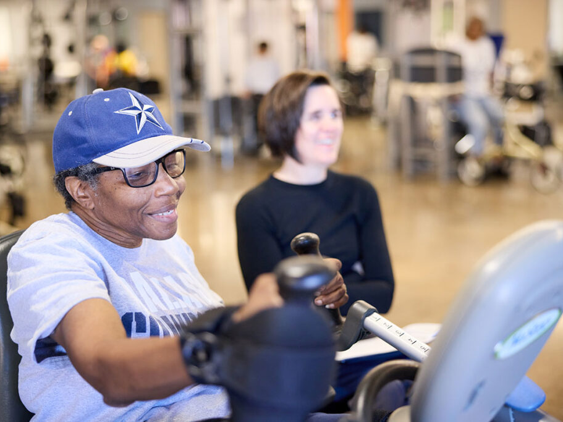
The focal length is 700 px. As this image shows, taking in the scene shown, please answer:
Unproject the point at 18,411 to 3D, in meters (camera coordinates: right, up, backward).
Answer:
(-0.51, -0.39, -1.35)

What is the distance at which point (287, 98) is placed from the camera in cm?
224

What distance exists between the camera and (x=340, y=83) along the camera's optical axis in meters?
15.2

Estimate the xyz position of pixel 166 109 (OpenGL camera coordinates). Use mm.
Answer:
(-2616, 2321, -15843)

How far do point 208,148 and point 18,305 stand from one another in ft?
1.74

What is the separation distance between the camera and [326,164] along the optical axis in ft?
7.30

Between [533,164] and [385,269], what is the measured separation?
17.3 feet

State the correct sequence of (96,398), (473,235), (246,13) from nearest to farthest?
(96,398), (473,235), (246,13)

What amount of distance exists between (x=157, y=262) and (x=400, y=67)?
6598 mm

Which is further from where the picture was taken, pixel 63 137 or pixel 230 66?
pixel 230 66

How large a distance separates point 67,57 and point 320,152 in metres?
16.6

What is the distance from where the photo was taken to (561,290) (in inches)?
36.3

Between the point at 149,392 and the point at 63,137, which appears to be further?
the point at 63,137

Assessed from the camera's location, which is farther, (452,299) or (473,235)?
(473,235)

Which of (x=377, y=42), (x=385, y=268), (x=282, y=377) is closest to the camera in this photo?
(x=282, y=377)

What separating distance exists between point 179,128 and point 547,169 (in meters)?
4.70

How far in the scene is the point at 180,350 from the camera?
793 mm

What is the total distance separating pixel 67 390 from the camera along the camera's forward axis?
1212 mm

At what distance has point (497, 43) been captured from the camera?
29.8 ft

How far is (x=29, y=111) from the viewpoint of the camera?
40.2ft

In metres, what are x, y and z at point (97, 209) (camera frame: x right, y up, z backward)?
(-0.35, 0.00, -1.32)

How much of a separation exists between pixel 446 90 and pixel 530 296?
6.59 m

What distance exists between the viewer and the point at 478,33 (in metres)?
7.26
